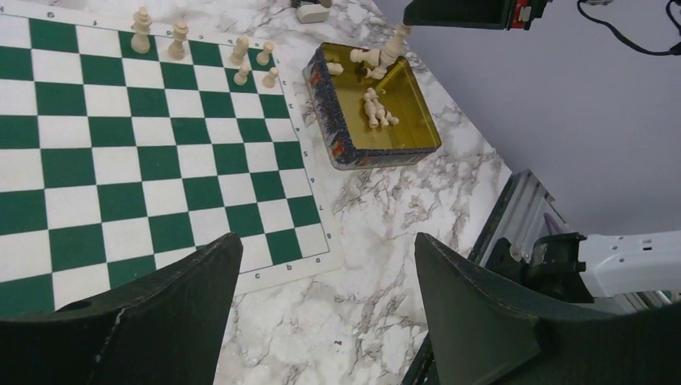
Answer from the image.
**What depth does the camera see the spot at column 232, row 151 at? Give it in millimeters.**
400mm

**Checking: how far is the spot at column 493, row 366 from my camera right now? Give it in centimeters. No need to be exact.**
7cm

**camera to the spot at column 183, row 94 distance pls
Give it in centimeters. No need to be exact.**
40cm

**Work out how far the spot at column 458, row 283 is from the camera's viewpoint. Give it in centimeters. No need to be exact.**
9cm

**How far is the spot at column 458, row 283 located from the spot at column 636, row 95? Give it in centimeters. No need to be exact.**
67cm

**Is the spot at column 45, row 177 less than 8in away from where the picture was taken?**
nope

